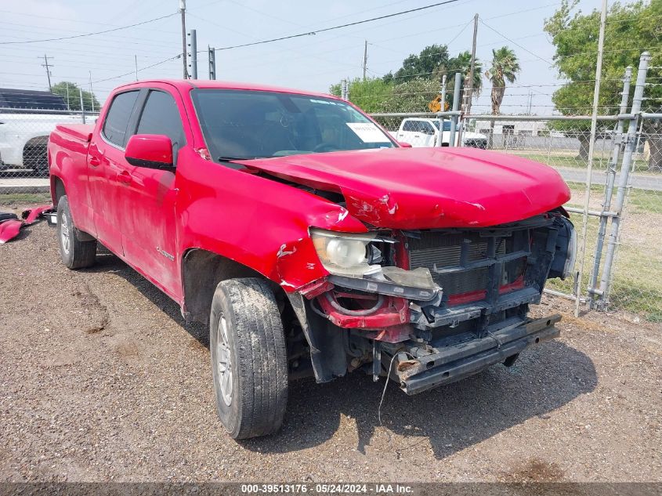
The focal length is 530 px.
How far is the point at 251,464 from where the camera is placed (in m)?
2.75

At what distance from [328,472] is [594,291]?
365cm

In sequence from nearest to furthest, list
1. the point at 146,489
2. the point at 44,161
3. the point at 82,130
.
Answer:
the point at 146,489, the point at 82,130, the point at 44,161

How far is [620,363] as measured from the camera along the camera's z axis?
415 cm

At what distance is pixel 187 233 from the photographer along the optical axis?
3.13 metres

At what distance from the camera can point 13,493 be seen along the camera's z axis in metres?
2.48

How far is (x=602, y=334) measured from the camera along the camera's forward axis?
469cm

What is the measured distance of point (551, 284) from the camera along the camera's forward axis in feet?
19.7

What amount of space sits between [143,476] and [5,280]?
13.3 ft

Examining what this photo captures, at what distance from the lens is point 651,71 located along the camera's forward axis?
22.3 m

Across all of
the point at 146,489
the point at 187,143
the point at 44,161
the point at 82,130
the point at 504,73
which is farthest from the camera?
the point at 504,73

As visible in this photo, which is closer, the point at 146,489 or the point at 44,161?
the point at 146,489

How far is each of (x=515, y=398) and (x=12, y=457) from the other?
300cm

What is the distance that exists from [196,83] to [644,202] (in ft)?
44.2

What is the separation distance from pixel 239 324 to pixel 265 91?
2.08 m

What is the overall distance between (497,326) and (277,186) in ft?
4.91

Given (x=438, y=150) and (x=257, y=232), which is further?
(x=438, y=150)

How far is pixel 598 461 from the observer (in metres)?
2.89

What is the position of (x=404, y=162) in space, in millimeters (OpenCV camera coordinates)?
(412, -477, 2949)

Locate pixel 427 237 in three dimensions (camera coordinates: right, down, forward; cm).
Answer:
(48, -5, 263)

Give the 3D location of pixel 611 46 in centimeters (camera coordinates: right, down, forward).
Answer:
(1357, -974, 2553)

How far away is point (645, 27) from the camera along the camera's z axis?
24.4 metres
